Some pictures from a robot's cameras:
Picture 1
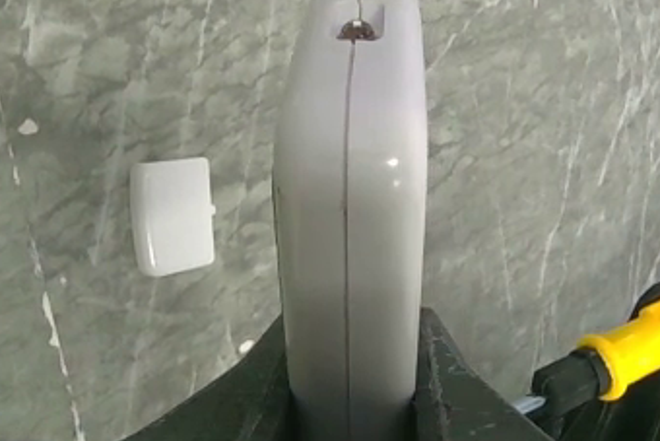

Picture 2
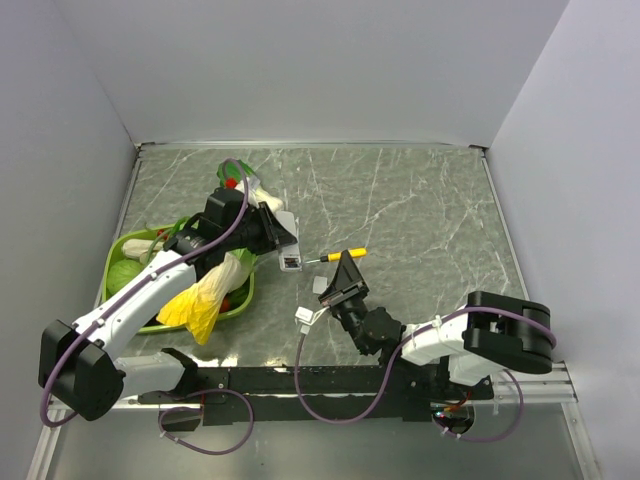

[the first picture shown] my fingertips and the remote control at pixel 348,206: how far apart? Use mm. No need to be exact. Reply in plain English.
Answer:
Straight-line range from the fingertips to the remote control at pixel 348,206: 74 millimeters.
